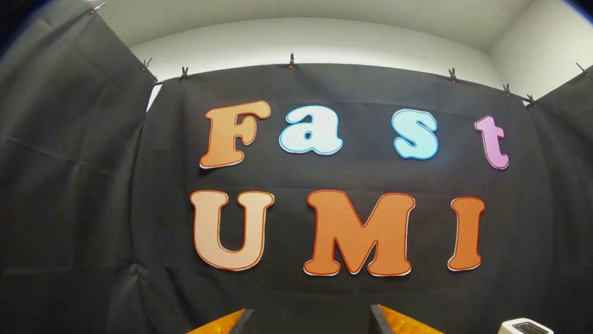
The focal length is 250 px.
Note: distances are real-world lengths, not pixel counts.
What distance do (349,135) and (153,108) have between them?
0.932 metres

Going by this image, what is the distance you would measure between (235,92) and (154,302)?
1.040 m

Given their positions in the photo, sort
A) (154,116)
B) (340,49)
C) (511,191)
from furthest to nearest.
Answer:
1. (340,49)
2. (154,116)
3. (511,191)

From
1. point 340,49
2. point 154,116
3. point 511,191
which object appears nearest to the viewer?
point 511,191

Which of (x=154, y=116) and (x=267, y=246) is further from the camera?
(x=154, y=116)

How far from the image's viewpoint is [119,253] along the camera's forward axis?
64.9 centimetres

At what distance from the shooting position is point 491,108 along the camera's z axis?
0.796 metres

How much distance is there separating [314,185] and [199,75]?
2.871ft

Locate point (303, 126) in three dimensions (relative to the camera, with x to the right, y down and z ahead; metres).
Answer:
(0.024, -0.169, 0.873)

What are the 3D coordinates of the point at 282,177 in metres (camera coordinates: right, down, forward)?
(-0.049, 0.042, 0.818)

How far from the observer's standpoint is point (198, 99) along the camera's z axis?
1.010 metres

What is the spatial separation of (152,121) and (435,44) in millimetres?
1848

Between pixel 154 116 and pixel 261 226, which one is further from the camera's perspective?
pixel 154 116

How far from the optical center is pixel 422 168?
30.67 inches

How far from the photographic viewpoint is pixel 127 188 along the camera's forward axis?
811mm

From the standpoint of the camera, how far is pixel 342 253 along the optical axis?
0.719 m

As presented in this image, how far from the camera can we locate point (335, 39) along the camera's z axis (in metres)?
1.349

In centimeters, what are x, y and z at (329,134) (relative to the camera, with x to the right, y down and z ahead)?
(11.7, -13.5, 85.0)

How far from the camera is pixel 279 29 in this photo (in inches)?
55.45

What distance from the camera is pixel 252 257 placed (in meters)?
0.743

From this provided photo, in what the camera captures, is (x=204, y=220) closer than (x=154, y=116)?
Yes

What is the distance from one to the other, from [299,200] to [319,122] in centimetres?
33.1

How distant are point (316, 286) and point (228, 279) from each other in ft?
1.023
